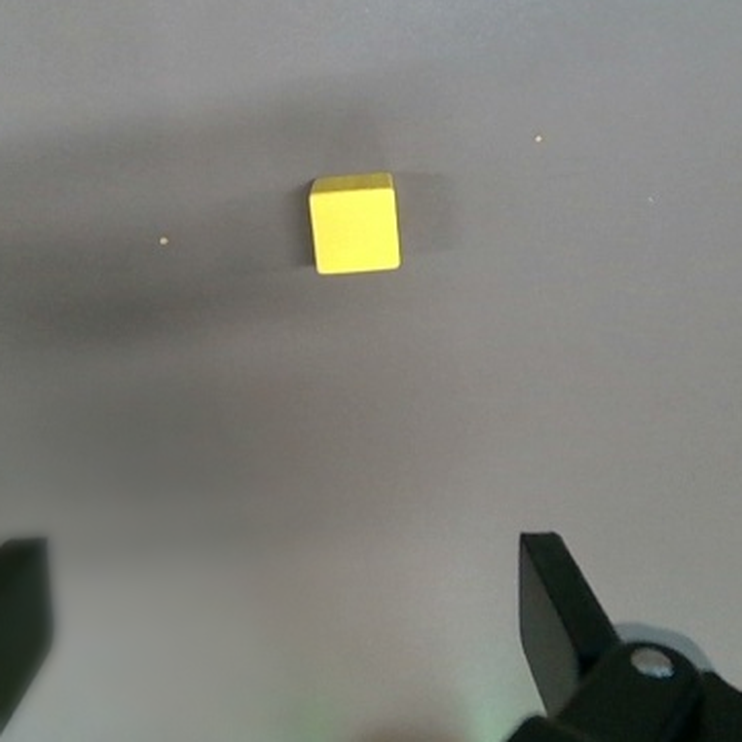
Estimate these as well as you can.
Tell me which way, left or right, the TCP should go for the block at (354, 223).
Right.
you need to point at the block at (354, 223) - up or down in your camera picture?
Up.
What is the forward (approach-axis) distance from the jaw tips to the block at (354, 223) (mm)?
308 mm.
